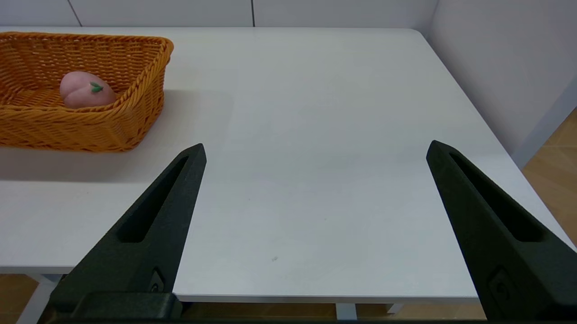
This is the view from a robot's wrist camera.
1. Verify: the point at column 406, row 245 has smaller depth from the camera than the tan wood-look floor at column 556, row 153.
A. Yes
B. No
A
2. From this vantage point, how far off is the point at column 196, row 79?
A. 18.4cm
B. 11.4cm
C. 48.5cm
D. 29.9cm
C
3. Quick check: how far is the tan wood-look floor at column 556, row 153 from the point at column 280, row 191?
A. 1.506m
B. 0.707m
A
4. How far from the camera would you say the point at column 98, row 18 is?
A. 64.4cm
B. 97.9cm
A
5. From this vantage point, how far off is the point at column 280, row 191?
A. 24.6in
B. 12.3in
B
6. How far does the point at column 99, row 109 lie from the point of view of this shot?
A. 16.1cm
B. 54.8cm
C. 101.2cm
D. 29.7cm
D
